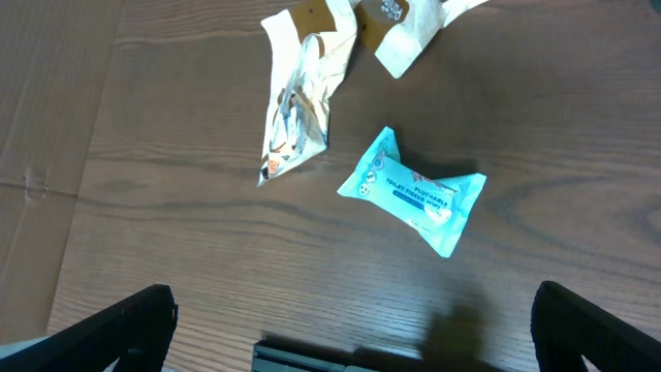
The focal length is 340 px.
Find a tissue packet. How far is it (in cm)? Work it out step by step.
Pixel: (430, 203)
Endpoints: (364, 156), (467, 218)
Size in the image = √((467 − 364)² + (218 − 156)²) = 120 px
Actual size ≈ 11.7 cm
Distance = focal length × actual size ÷ size in the image = 340 × 11.7 ÷ 120 = 33.1 cm
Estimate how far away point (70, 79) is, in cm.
49.2
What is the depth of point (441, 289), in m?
0.334
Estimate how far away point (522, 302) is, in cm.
31.1
